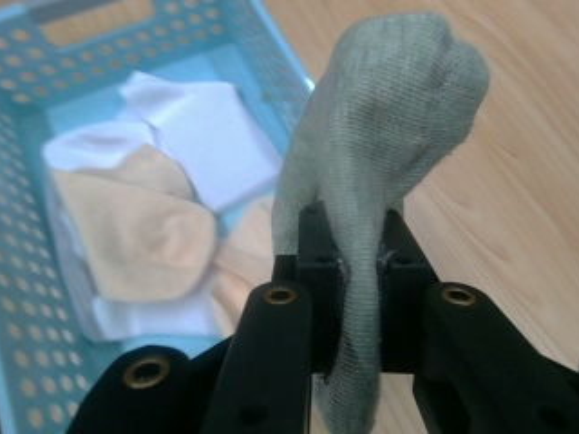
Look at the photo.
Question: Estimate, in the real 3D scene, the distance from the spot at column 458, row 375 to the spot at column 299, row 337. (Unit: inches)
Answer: roughly 1.0 in

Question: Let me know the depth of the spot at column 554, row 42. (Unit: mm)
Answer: roughly 365 mm

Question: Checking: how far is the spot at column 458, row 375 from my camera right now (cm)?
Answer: roughly 5.7 cm

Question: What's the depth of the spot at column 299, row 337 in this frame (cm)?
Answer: roughly 6.2 cm

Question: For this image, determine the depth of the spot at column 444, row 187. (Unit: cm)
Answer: roughly 31.0 cm

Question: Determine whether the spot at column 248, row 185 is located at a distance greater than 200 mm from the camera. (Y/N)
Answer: Y

